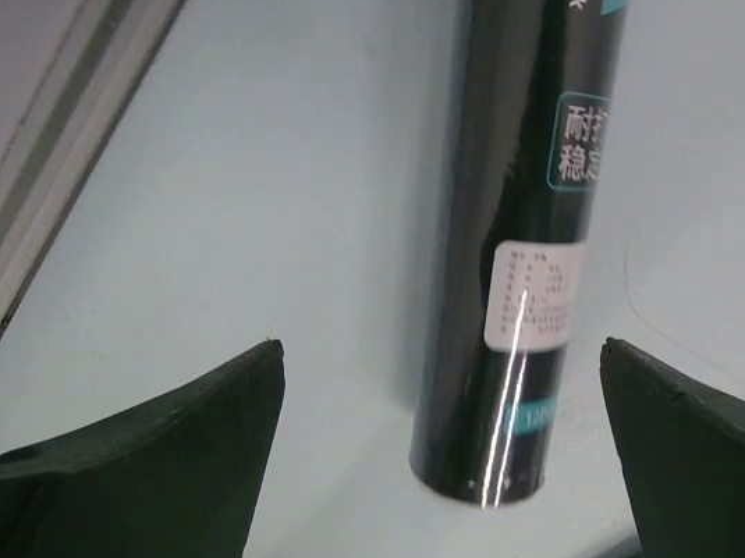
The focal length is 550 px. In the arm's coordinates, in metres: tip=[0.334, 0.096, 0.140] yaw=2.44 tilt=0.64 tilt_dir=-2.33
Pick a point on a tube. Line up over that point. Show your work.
Tube: pixel (547, 6)
Spot straight below the gripper: (437, 288)
Gap right in the image: about 0.037 m
Gap up in the image: about 0.100 m
Image right, in the arm's axes = (cos(yaw), sin(yaw)) = (cos(2.44), sin(2.44)) = (-0.764, 0.645)
Image up, in the arm's axes = (-sin(yaw), cos(yaw)) = (-0.645, -0.764)
Move = gap right * image right + gap up * image up = 0.037 * (-0.764, 0.645) + 0.100 * (-0.645, -0.764) = (-0.093, -0.053) m
Goal = tip + move = (0.334, 0.096) + (-0.093, -0.053) = (0.241, 0.043) m
Distance to move = sqrt((-0.093)^2 + (-0.053)^2) = 0.107 m
Already lined up (within 0.02 m)? 0.107 >= 0.02, so no
